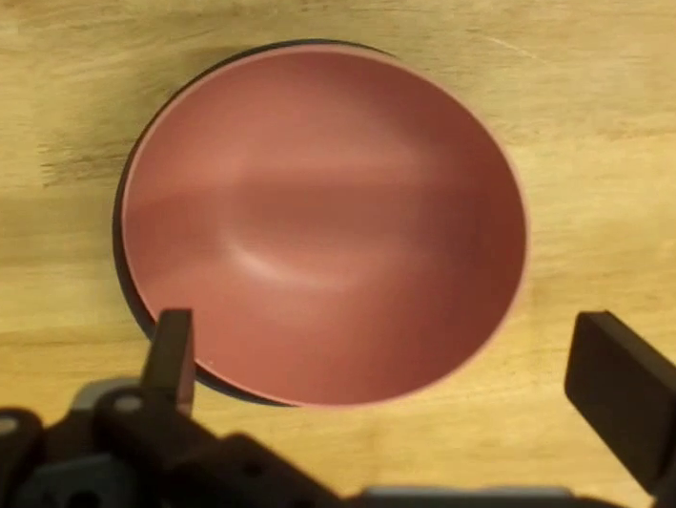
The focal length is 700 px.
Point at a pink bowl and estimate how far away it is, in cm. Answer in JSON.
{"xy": [324, 222], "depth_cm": 37.0}
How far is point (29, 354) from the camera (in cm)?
39.2
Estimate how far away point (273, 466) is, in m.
0.092
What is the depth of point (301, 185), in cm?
36.3
